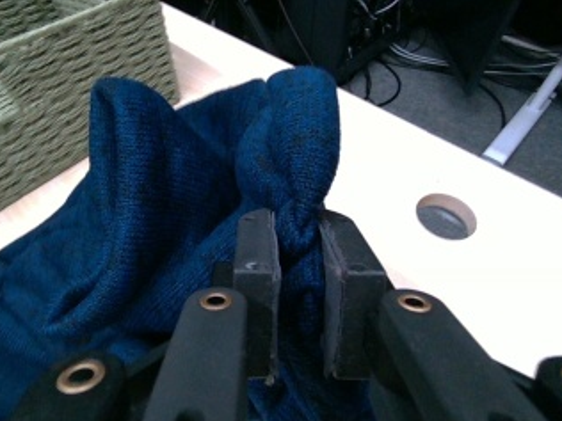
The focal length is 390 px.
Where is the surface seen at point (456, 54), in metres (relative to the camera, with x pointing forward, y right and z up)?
(1.503, 0.659, 0.592)

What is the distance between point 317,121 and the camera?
99 millimetres

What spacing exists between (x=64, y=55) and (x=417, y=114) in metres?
1.470

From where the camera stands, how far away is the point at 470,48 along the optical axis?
140.9 centimetres

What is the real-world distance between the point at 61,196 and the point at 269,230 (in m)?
0.314

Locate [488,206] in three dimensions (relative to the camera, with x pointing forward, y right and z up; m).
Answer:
(0.348, 0.179, 0.003)

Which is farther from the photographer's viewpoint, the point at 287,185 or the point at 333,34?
the point at 333,34

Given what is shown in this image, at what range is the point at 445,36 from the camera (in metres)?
1.567

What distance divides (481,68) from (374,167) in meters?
1.256

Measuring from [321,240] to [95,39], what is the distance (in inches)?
12.17

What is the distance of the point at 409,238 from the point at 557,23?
1906 millimetres

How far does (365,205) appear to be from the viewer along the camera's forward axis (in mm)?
342

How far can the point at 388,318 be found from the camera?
0.068 metres

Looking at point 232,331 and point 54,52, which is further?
point 54,52

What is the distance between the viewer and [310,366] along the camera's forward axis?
0.091m

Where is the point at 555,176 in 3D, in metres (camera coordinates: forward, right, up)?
(1.363, 0.923, 0.114)

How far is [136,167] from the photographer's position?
0.372 feet

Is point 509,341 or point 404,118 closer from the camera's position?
point 509,341

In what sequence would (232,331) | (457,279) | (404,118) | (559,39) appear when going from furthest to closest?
(559,39)
(404,118)
(457,279)
(232,331)

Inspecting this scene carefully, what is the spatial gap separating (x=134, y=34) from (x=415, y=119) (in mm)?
1385

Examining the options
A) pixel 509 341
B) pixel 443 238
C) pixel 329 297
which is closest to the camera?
pixel 329 297

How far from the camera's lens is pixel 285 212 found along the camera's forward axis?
98mm

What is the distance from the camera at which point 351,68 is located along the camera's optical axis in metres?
1.573
